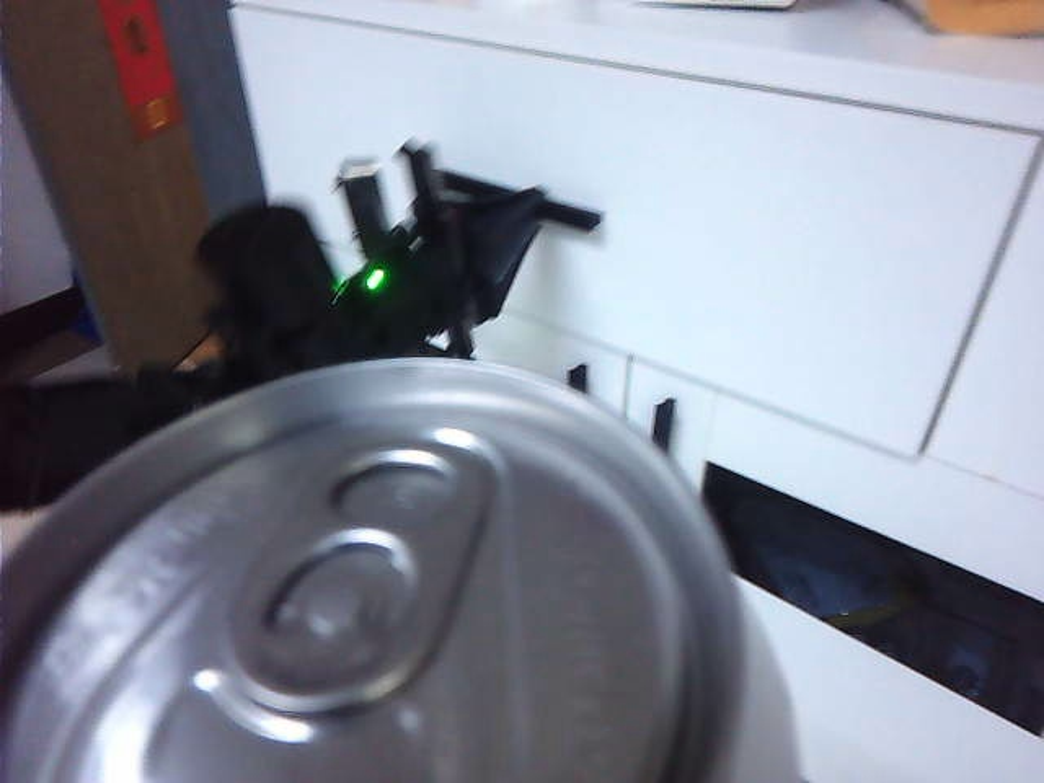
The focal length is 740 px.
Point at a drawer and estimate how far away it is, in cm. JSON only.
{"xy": [791, 252], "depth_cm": 43.6}
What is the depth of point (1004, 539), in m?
0.442
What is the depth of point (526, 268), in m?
0.574
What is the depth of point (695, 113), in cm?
43.2
